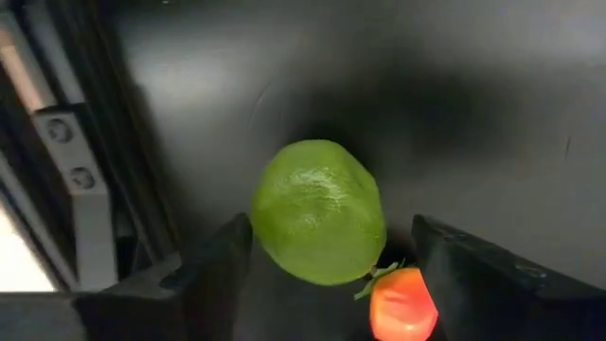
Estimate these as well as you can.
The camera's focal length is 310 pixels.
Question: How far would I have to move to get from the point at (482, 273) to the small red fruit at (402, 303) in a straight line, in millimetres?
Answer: 59 mm

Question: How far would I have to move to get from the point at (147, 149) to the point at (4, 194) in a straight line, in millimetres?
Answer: 64 mm

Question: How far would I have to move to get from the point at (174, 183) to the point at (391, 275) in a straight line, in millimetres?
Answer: 109 mm

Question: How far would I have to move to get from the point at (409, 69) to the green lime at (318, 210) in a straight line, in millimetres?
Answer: 60 mm

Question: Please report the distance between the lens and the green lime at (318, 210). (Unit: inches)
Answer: 3.8 in

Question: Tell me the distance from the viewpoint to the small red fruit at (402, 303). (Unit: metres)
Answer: 0.121 m

